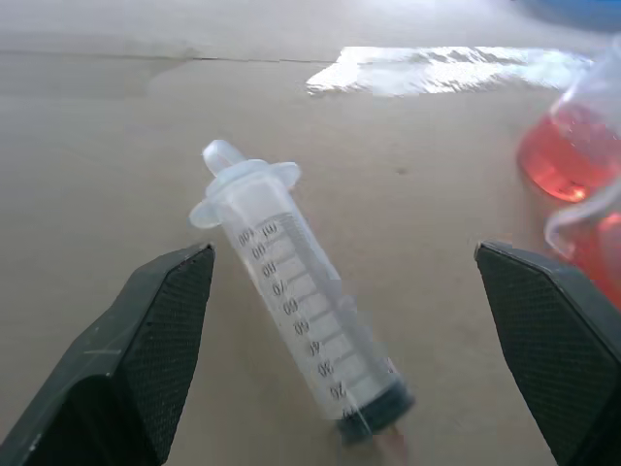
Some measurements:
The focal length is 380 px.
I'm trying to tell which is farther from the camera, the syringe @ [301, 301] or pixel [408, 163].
pixel [408, 163]

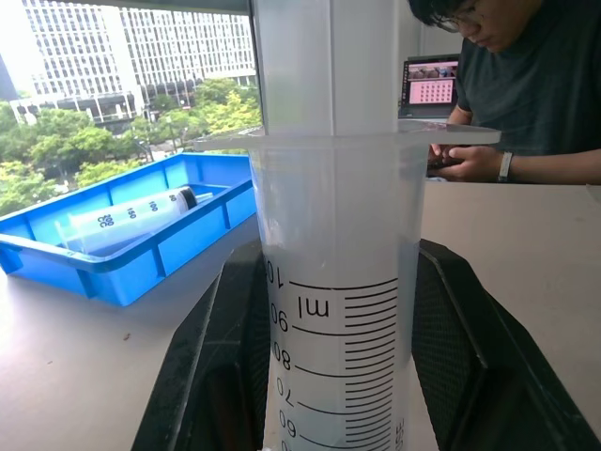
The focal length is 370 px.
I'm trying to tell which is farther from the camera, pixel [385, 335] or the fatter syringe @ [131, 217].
the fatter syringe @ [131, 217]

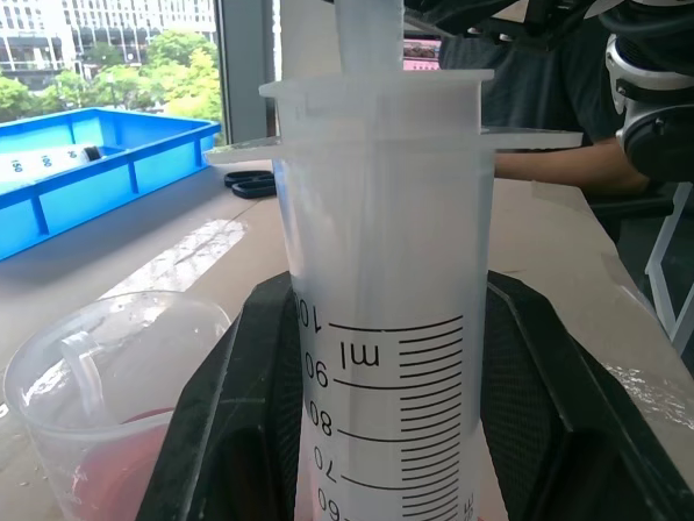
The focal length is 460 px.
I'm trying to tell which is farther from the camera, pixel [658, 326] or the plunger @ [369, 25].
pixel [658, 326]

